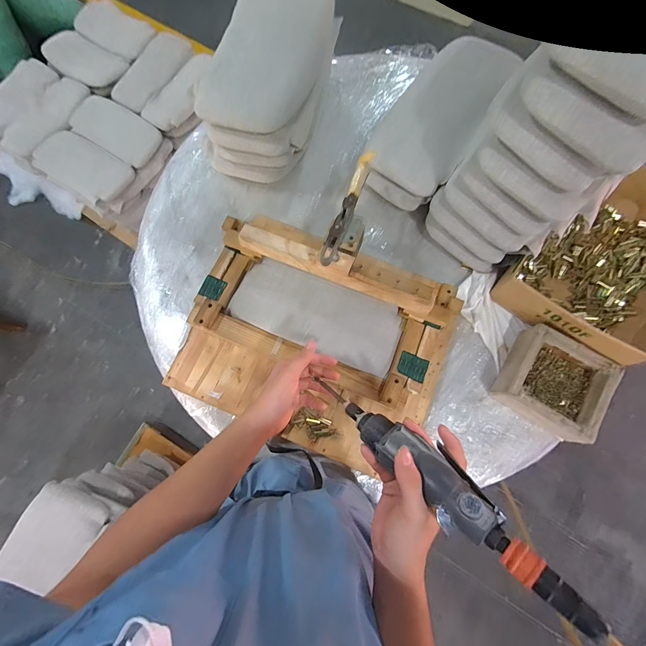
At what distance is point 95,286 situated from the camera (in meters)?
1.70

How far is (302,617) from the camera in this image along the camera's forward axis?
235mm

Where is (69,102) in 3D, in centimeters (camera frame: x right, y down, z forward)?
(-120.2, -104.6, 151.1)

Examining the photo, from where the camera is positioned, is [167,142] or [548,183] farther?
[167,142]

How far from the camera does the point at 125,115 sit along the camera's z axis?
1541mm

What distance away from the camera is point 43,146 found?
141.2 centimetres

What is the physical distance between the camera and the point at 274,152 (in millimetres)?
707

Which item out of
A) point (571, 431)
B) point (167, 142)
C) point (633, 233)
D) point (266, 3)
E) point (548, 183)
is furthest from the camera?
point (167, 142)

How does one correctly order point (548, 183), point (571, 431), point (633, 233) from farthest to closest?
point (633, 233) → point (571, 431) → point (548, 183)

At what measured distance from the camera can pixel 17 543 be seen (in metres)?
0.81

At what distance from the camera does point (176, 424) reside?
1.53 m

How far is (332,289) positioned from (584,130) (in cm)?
44.8

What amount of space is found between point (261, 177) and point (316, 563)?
2.535 ft

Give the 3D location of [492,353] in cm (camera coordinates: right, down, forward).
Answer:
(36.8, 6.7, 68.8)

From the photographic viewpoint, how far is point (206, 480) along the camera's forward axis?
0.38 m

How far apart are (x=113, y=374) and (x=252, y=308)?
4.114 ft

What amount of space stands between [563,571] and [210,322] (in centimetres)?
157.1

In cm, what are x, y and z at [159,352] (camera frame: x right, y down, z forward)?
(-37.8, 6.8, 73.7)

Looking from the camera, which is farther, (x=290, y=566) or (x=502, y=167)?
(x=502, y=167)

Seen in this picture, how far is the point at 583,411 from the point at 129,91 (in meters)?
2.10

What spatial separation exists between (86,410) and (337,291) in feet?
4.99

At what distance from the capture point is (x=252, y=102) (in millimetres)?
682

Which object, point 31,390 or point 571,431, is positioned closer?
point 571,431
